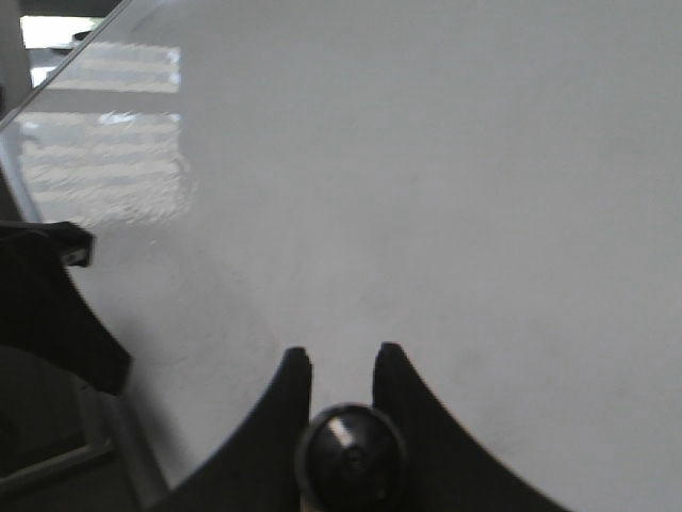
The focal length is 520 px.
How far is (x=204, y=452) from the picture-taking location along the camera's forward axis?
12.40 inches

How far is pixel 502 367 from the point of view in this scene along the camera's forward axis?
0.25m

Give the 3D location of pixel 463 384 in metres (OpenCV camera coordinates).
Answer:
(0.058, 0.069, 0.259)

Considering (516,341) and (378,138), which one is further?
(378,138)

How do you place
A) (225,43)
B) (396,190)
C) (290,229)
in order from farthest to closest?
(225,43) > (290,229) > (396,190)

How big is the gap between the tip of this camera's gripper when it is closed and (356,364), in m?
0.18

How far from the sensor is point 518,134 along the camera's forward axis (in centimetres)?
31.8

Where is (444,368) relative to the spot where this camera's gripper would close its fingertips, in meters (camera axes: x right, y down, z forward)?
(0.050, 0.031, 0.151)

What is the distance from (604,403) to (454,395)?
0.07 meters

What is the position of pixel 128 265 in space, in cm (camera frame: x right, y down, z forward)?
(-18.8, 1.7, 45.4)

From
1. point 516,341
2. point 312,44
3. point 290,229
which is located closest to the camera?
point 516,341

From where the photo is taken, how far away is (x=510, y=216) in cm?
29.3

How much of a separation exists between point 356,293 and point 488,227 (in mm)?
87

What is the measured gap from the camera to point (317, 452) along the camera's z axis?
7.3 centimetres

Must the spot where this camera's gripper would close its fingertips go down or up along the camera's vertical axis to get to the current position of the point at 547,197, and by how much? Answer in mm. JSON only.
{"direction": "up", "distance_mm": 58}

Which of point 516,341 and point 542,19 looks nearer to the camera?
point 516,341

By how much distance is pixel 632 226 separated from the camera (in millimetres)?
257

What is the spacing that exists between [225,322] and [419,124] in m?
0.19

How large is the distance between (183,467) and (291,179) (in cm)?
21.3

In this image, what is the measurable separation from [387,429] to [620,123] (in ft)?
0.90

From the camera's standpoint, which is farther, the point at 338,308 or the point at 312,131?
the point at 312,131

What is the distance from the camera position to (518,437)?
0.772ft

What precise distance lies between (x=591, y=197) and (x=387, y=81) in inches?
7.59

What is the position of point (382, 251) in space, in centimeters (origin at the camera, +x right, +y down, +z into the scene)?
(2.3, 0.4, 32.5)

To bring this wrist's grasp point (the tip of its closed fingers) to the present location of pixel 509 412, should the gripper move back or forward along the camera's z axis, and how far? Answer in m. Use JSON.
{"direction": "forward", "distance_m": 0.125}

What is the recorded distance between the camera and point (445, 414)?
8.3 cm

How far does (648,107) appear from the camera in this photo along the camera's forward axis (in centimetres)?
28.5
